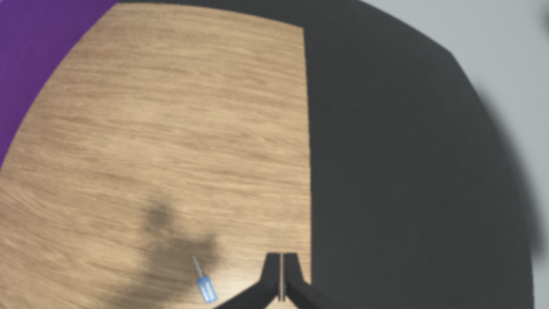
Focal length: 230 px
Farther one, the screwdriver near (x=206, y=286) or point (x=422, y=246)?
Answer: point (x=422, y=246)
Which one is closer up, point (x=117, y=48) or point (x=29, y=182)?
Answer: point (x=29, y=182)
Need to know the nearer one: point (x=206, y=220) or point (x=202, y=299).
Answer: point (x=202, y=299)
Point (x=422, y=246) and the screwdriver near (x=206, y=286): distance?
Answer: 167.0 cm
Can you tell how far point (x=181, y=85) is from the camera?
Answer: 51.5 cm
distance point (x=206, y=220) and point (x=29, y=182)
Answer: 41.6 cm
Depth of point (x=41, y=163) from the viewer?
Answer: 32.8 cm
